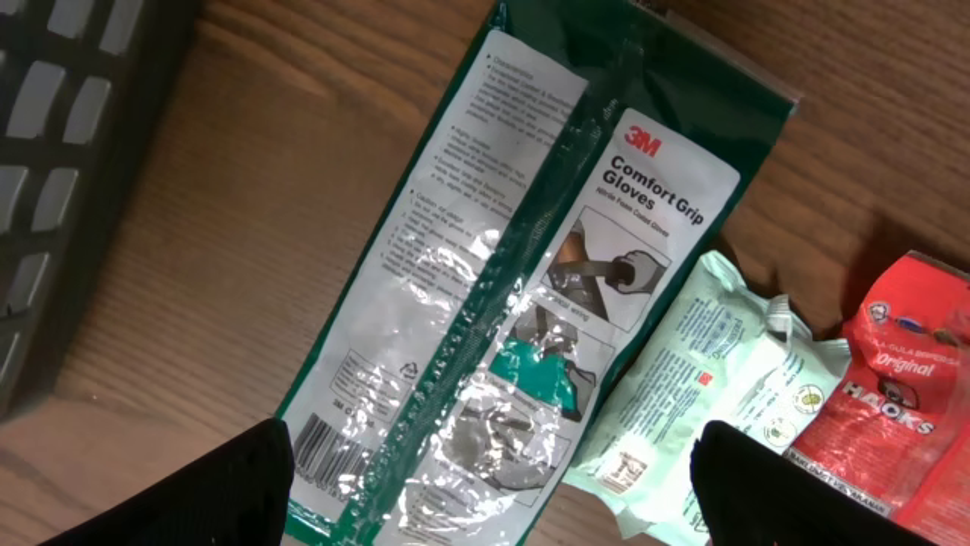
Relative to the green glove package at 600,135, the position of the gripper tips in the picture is lower.
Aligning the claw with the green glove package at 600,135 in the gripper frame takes 1.9 inches right and 1.3 inches up.
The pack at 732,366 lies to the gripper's right.
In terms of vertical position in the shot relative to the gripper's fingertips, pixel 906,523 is further down.
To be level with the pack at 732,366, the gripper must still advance 4.0 inches.
